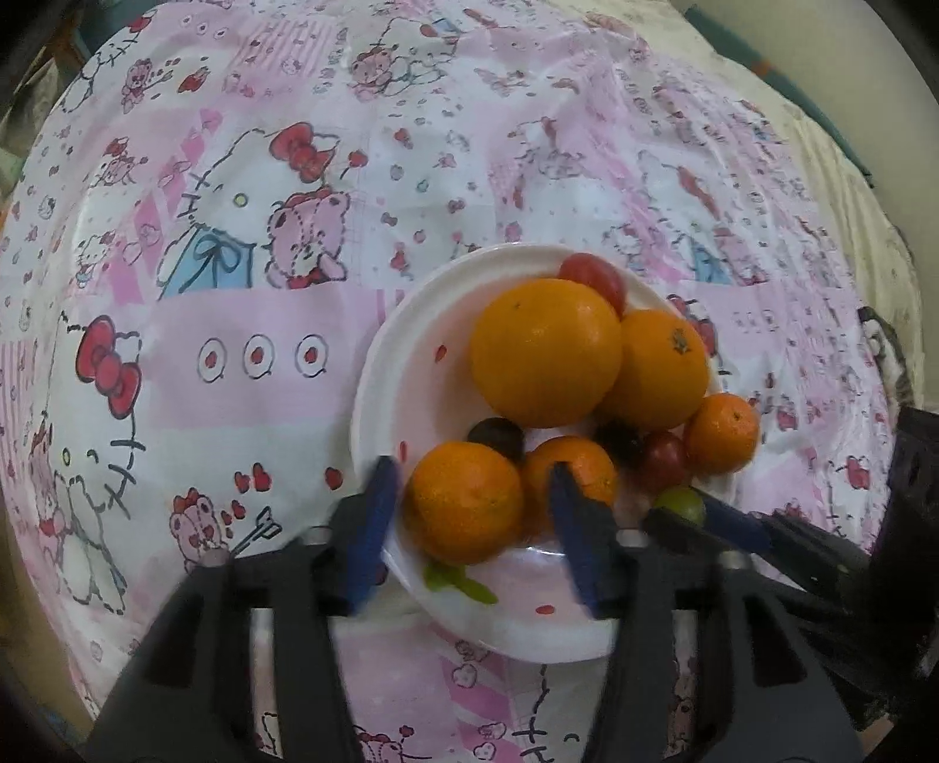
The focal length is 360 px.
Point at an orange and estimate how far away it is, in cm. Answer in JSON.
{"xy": [543, 345], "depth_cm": 12.6}
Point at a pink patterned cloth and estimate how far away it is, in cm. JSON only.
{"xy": [246, 178], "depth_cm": 15.0}
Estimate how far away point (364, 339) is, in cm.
14.8
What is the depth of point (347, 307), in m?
0.15
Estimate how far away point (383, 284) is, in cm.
15.8
